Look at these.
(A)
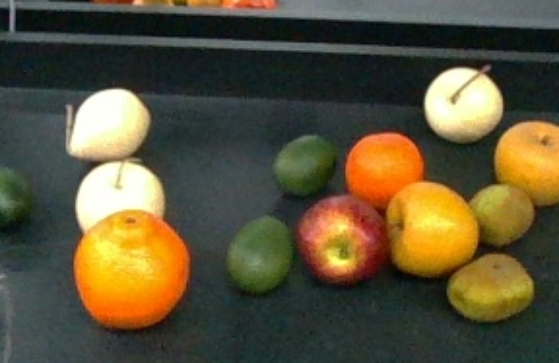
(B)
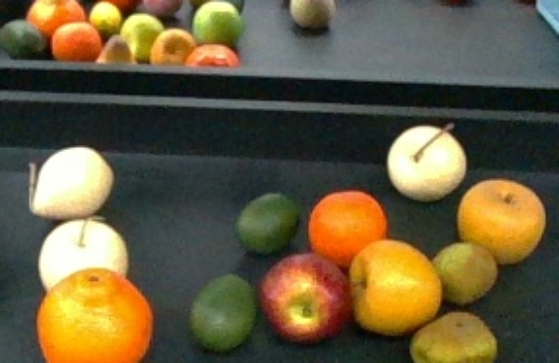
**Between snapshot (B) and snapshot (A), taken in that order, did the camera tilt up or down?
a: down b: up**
a: down

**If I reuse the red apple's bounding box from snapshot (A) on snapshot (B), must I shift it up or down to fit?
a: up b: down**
b: down

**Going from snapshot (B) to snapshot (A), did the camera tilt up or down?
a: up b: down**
b: down

